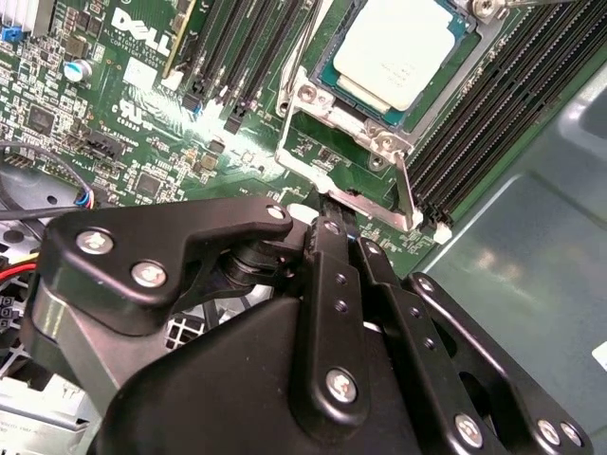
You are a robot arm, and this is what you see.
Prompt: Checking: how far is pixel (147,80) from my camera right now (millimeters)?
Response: 176 mm

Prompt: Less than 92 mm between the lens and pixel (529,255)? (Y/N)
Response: N

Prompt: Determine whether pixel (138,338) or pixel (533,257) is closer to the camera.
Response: Pixel (138,338)

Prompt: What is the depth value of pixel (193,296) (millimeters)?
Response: 103 mm

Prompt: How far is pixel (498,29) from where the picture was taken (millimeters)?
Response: 165 mm

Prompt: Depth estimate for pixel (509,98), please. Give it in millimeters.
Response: 181 mm

